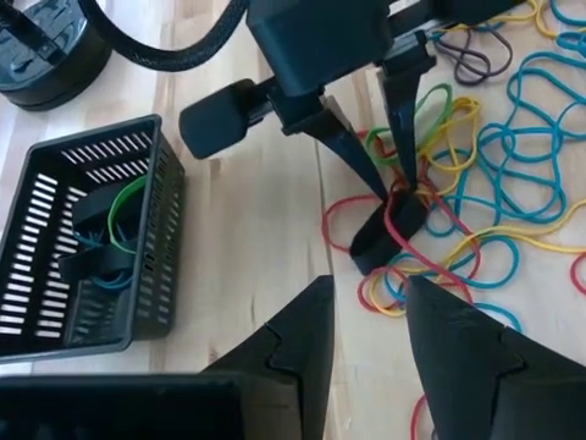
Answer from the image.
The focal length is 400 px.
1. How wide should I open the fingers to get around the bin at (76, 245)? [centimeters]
about 11.2 cm
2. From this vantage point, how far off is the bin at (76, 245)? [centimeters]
about 29.9 cm
